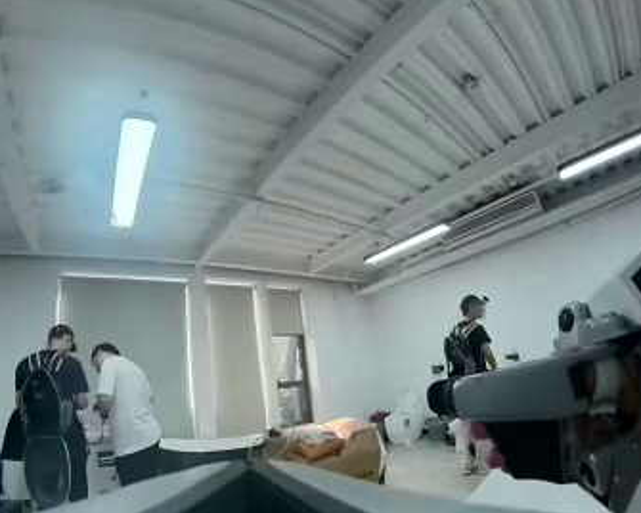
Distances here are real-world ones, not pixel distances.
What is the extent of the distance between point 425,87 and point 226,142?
139.5 centimetres

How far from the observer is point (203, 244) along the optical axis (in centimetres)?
320.3

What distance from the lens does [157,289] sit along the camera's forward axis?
3139mm

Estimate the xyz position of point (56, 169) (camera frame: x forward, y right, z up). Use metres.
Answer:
(1.609, -1.892, 0.772)

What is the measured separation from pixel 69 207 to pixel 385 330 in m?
4.744

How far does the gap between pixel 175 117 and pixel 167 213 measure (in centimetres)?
117.8

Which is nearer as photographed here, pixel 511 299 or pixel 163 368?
pixel 163 368

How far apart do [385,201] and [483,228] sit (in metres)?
1.335

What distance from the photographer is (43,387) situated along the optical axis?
3.479ft

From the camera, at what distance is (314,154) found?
234.1cm

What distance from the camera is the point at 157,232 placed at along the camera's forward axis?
2840mm

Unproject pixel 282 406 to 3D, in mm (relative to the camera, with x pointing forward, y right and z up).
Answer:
(3746, -478, -2138)

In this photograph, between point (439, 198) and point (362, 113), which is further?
point (439, 198)

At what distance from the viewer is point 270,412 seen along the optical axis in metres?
3.372

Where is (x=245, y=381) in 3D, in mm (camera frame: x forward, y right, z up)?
(3373, -916, -1603)

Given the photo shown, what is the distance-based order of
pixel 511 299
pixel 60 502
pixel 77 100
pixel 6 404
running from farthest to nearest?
pixel 511 299 > pixel 6 404 > pixel 77 100 > pixel 60 502

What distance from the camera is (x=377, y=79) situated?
1571 millimetres

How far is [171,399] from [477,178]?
3.920 meters

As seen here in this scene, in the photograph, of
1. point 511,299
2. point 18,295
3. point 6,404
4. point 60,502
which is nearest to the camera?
point 60,502

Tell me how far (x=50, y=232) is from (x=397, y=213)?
12.299 ft

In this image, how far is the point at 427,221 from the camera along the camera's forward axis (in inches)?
150.52

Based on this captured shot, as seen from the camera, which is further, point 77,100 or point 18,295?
point 18,295

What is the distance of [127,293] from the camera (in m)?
2.867
